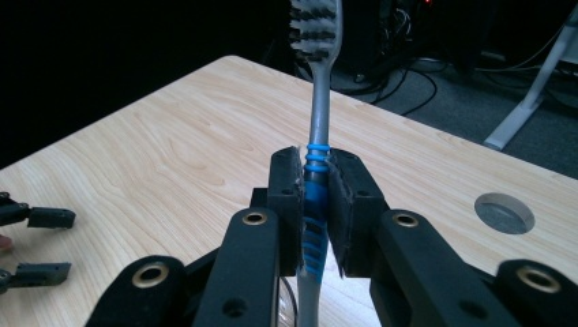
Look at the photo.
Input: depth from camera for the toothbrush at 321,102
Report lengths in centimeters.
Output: 10.1 centimeters.
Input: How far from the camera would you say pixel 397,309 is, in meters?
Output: 0.066 meters.
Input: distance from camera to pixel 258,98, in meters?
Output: 0.489 meters.
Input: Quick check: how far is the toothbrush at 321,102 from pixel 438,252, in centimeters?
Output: 5.9 centimeters.
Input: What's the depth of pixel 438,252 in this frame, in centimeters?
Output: 6.1 centimeters.
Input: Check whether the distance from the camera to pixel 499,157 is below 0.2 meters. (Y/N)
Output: N.
